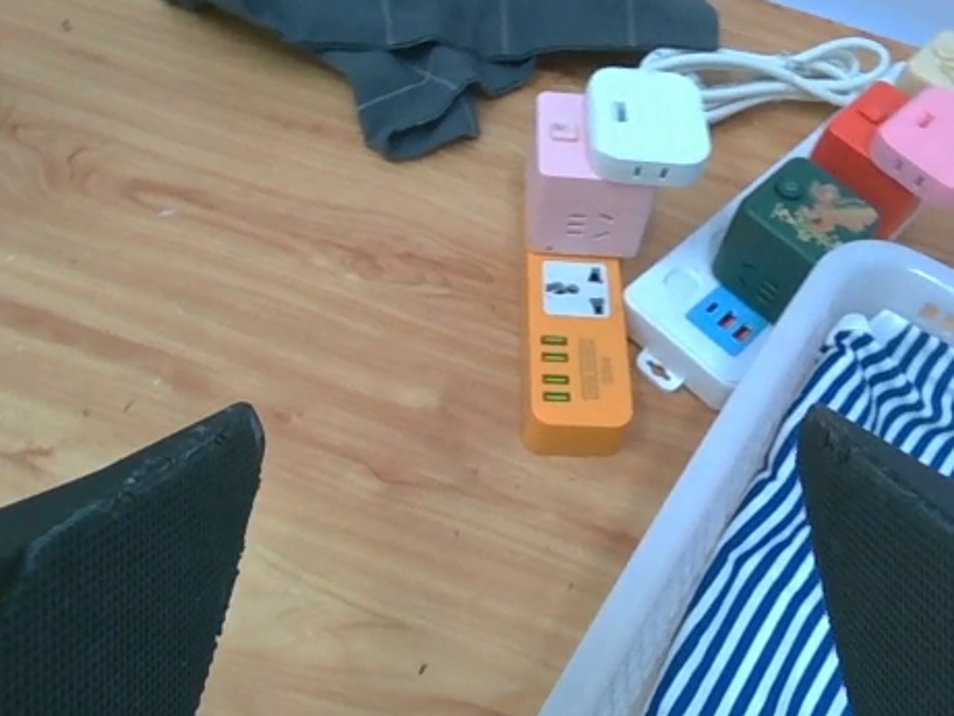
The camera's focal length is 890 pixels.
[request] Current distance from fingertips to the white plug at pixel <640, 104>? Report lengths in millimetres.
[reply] 309 mm
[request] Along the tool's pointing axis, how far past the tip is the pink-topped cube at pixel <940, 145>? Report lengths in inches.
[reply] 10.7 in
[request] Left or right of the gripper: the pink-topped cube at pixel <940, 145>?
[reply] right
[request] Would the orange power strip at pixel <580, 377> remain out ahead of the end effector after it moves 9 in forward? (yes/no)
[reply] no
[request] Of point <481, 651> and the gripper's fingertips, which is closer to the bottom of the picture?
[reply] point <481, 651>
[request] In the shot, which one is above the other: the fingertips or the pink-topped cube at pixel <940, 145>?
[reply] the pink-topped cube at pixel <940, 145>
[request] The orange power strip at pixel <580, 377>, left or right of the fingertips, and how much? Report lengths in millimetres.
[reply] right: 14 mm
